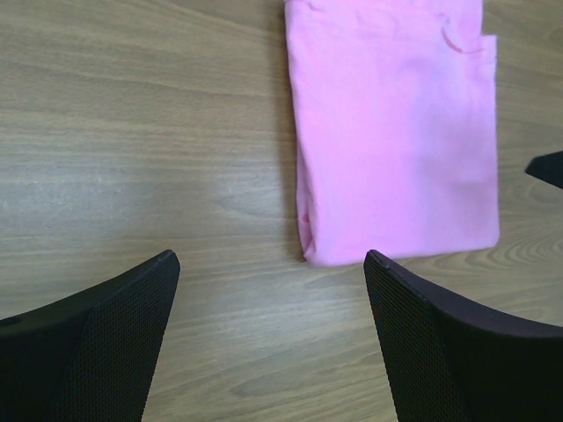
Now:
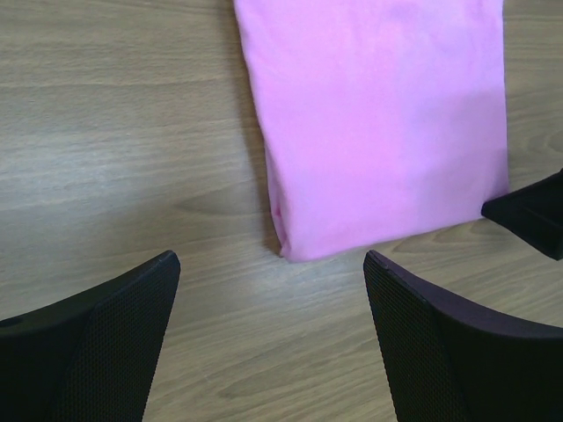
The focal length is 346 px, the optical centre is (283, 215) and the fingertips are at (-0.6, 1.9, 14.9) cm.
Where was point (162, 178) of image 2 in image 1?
[206, 174]
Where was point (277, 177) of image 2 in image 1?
[308, 184]
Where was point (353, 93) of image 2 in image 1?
[375, 124]
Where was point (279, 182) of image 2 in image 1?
[310, 189]
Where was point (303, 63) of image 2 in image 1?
[337, 92]
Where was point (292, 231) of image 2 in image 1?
[318, 234]
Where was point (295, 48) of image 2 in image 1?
[331, 79]
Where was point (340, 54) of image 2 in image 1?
[367, 91]
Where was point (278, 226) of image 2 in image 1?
[303, 231]
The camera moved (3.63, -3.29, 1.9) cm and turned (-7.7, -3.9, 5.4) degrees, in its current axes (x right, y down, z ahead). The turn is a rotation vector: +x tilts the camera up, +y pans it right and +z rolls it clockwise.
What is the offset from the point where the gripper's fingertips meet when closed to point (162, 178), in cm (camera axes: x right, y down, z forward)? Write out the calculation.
Match in image 1: (206, 174)
Lens distortion: small
With the camera's turn undone = (206, 174) rotated by (7.7, 3.9, -5.4) degrees = (223, 133)
Shift in x = 223 - 162 = 61 px
Pixels from centre = 223 - 283 = -60 px
Depth = (focal length * move right - pixels from centre * move ahead) / shift = (346 * 3.63 - (-60) * 1.9) / 61 = (1255.98 - (-114)) / 61 = 1369.98 / 61 = 22.5 cm
Right of the camera = (x - centre x) * depth / focal length = (162 - 283) * 22.5 / 346 = -7.9 cm
Down from the camera = (y - centre y) * depth / focal length = (178 - 215) * 22.5 / 346 = -2.4 cm
From the fingertips = (right, down, depth) - fingertips = (-7.9, -2.4, 22.5) - (-0.6, 1.9, 14.9) = (-7.3, -4.3, 7.6) cm
Is that point where the fingertips would close? no
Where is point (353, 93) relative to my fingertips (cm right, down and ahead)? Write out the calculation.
Match in image 1: (375, 124)
Lens distortion: small
With the camera's turn undone = (375, 124) rotated by (7.7, 3.9, -5.4) degrees = (394, 59)
Shift in x = 394 - 353 = 41 px
Pixels from centre = 394 - 283 = 111 px
Depth = (focal length * move right - pixels from centre * move ahead) / shift = (346 * 3.63 - 111 * 1.9) / 41 = (1255.98 - 210.9) / 41 = 1045.08 / 41 = 25.5 cm
Right of the camera = (x - centre x) * depth / focal length = (353 - 283) * 25.5 / 346 = 5.2 cm
Down from the camera = (y - centre y) * depth / focal length = (93 - 215) * 25.5 / 346 = -9.0 cm
From the fingertips = (right, down, depth) - fingertips = (5.2, -9.0, 25.5) - (-0.6, 1.9, 14.9) = (5.8, -10.9, 10.6) cm
Is that point where the fingertips would close? no
